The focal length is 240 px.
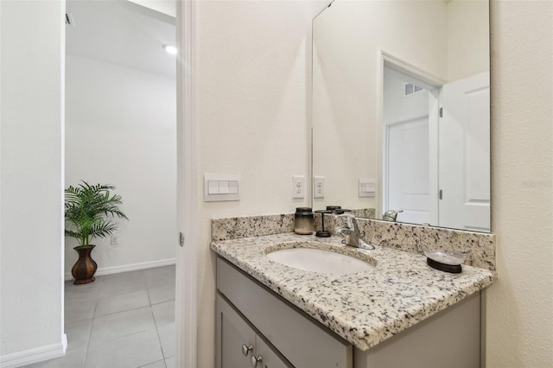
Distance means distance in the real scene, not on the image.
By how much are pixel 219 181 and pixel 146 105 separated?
9.28 feet

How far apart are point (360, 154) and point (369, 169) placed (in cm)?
9

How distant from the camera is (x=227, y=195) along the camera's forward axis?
1.03 meters

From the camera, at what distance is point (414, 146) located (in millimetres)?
897

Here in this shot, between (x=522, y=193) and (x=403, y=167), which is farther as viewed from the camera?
(x=403, y=167)

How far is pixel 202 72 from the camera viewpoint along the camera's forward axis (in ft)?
3.23

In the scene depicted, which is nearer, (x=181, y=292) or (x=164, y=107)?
(x=181, y=292)

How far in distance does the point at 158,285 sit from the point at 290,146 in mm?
2353

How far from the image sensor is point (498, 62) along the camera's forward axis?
663 millimetres

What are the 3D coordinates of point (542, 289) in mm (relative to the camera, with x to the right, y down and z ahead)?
(646, 257, 586)

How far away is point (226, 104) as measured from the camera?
1036 mm

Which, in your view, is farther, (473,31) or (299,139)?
(299,139)

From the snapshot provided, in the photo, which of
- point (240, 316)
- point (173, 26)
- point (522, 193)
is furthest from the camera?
point (173, 26)

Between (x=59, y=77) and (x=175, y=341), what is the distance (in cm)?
164

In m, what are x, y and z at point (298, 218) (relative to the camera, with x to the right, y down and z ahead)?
(0.10, 0.16, 1.14)

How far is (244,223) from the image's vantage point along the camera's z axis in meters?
1.05

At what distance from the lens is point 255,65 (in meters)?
1.10

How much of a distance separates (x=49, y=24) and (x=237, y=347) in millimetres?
2017

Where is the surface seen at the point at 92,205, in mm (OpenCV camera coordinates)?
(-2033, 234, 2672)

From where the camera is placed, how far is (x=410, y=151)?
912 mm

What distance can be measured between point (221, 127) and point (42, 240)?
1348mm

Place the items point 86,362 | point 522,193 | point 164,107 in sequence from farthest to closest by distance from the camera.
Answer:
point 164,107 → point 86,362 → point 522,193

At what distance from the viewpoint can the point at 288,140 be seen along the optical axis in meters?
1.19
